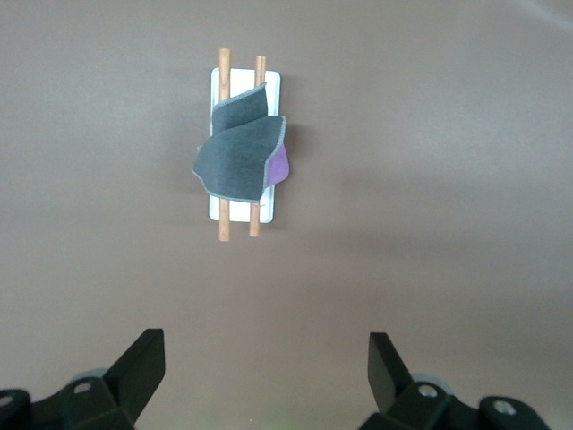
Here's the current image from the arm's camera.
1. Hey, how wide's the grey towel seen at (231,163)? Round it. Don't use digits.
Eight centimetres.
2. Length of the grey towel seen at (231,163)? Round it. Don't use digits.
Fifteen centimetres.
